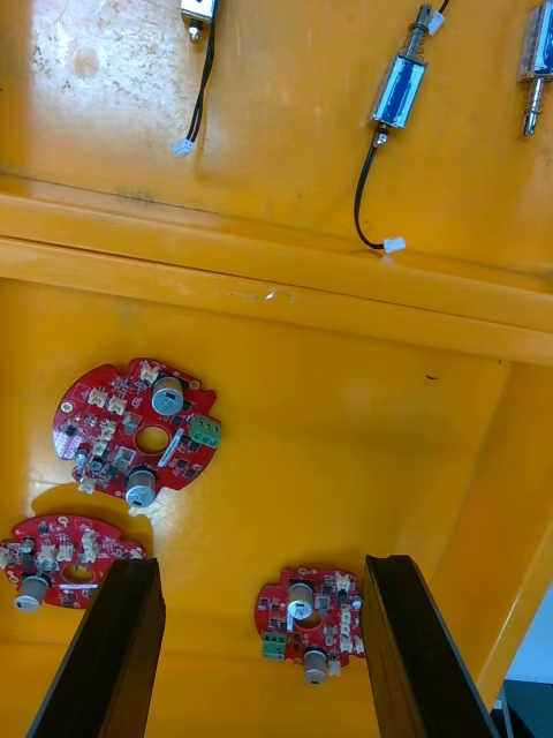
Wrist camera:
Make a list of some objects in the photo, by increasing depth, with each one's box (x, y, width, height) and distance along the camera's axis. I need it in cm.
- red circuit board: [53, 359, 164, 138]; 24.9 cm
- red circuit board: [0, 514, 146, 95]; 27.5 cm
- red circuit board: [255, 568, 109, 99]; 30.2 cm

